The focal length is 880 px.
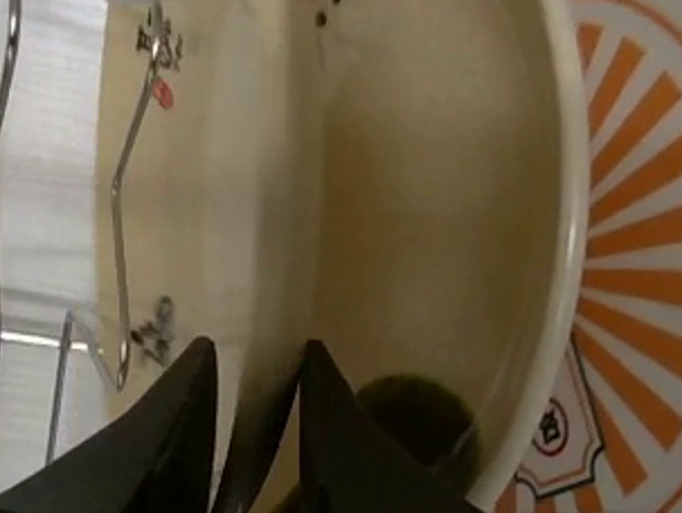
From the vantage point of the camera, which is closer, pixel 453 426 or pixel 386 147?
pixel 453 426

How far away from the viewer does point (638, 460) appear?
14.9cm

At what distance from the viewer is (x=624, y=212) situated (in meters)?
0.155

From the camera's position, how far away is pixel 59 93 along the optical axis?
0.815 ft

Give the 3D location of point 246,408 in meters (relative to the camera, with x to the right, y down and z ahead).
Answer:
(-0.015, 0.023, 0.134)

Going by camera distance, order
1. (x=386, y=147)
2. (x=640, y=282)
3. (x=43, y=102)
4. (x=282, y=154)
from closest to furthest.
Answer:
(x=282, y=154)
(x=640, y=282)
(x=386, y=147)
(x=43, y=102)

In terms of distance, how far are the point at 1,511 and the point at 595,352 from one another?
0.368 ft

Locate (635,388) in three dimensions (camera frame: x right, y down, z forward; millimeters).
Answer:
(49, 22, 151)

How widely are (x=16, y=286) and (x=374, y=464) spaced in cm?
19.7

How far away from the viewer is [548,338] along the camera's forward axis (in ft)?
0.401

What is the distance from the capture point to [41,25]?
0.800 ft

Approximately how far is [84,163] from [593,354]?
15.9cm

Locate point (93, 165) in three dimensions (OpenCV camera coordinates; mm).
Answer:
(-72, -26, 254)

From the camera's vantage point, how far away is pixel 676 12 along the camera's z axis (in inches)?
5.78

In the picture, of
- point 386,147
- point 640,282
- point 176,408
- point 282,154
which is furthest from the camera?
point 386,147

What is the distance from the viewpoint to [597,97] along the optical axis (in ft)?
0.534

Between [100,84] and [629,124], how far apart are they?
0.459 feet

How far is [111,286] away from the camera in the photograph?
0.749ft

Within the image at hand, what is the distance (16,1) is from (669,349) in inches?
7.58

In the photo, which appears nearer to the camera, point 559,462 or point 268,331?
point 268,331

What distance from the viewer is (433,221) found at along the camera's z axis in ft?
0.543

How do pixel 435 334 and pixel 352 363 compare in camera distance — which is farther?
pixel 352 363

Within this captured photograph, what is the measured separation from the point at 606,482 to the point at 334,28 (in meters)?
0.112
